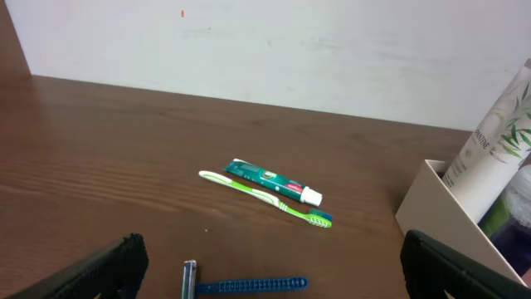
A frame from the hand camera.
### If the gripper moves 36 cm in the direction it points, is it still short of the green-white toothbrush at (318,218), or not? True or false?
False

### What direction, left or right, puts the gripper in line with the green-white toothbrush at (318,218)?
Right

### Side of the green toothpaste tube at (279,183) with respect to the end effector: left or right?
Right

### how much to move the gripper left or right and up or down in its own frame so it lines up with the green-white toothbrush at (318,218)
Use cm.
Right by 6.1 cm and down by 14.4 cm

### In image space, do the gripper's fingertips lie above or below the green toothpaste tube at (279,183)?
Below

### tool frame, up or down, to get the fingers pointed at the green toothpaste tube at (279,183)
Down

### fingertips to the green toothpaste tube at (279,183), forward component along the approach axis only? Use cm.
Approx. 22.9 cm

